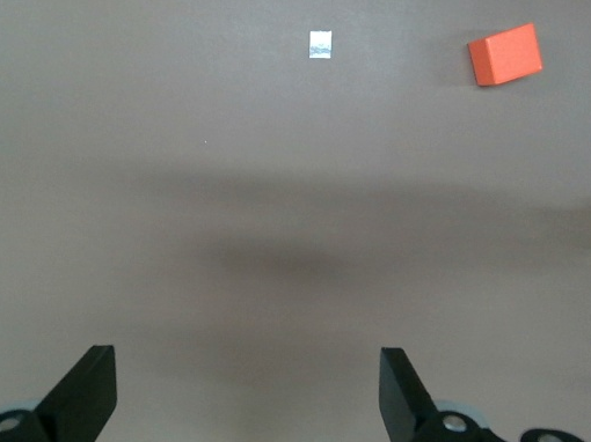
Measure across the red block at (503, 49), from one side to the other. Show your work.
Real size ~ 4.9 cm
Edge pixels: (498, 32), (513, 79)
Apparent size = sqrt((513 - 498)**2 + (79 - 32)**2) = 49 px
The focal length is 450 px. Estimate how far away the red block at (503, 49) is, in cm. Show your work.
Depth = focal length * real size / apparent size = 450 * 4.9 / 49 = 45.0 cm
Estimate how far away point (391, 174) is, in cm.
53.0
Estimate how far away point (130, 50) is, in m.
0.512
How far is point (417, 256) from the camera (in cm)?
55.1
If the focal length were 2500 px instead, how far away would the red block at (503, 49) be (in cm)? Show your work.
Depth = focal length * real size / apparent size = 2500 * 4.9 / 49 = 250.0 cm
